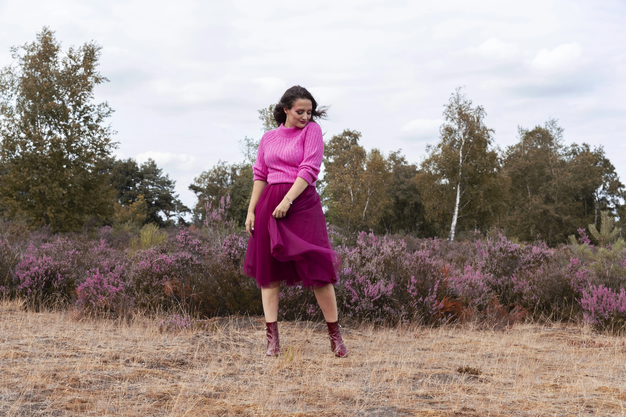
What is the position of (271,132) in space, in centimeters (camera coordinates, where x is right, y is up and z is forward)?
(-34, 63, 402)

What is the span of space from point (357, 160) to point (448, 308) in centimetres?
3401

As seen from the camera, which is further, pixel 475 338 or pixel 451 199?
pixel 451 199

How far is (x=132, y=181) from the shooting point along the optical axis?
5047cm

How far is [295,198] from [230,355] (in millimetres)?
1283

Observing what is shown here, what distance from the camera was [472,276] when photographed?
6.09 metres

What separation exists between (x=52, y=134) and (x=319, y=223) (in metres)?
17.4

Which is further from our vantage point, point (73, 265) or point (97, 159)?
point (97, 159)

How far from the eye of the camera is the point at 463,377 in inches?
128

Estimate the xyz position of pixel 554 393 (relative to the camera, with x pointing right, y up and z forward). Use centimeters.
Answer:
(146, -112, 294)

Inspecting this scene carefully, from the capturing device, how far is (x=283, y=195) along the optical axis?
370cm

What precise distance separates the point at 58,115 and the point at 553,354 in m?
18.5

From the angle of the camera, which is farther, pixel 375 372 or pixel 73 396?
pixel 375 372

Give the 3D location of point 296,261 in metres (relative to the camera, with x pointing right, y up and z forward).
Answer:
(-0.13, -0.40, 3.64)

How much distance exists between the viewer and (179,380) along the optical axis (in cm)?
303

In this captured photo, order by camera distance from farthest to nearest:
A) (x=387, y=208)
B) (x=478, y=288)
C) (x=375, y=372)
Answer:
(x=387, y=208)
(x=478, y=288)
(x=375, y=372)

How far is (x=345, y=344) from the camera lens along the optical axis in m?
4.21

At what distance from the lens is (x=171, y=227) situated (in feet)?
110

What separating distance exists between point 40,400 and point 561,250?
955 cm

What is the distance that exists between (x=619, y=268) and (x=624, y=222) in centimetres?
3167

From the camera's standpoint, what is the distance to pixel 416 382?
311 cm

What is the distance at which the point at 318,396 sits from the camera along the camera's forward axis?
2.78m

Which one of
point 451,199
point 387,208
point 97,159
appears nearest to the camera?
point 97,159
